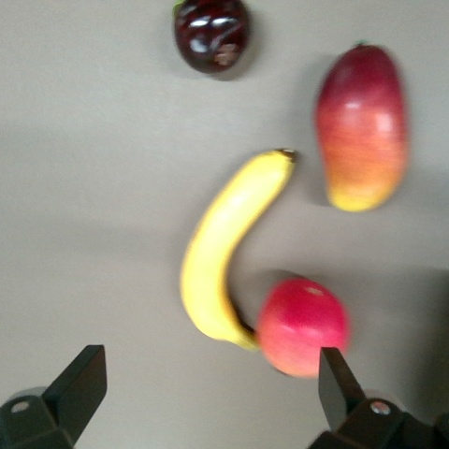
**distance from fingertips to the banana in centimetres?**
16.7 centimeters.

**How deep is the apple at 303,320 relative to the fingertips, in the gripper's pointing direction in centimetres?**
11.6 centimeters.

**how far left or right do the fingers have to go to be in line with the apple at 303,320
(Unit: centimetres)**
Right 6.3 centimeters.

